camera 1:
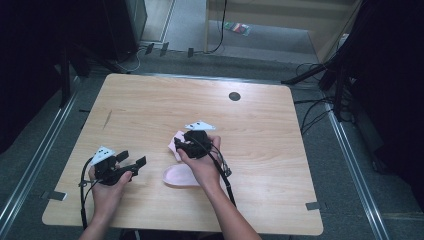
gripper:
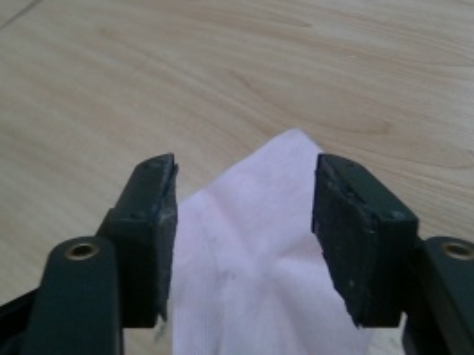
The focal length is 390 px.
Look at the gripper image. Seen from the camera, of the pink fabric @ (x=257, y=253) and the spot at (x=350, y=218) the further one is the pink fabric @ (x=257, y=253).
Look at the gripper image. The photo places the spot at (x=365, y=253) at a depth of 76 mm.
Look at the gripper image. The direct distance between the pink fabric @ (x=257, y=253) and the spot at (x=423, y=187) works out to 81 mm.
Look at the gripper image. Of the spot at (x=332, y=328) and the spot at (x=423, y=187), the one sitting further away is the spot at (x=423, y=187).
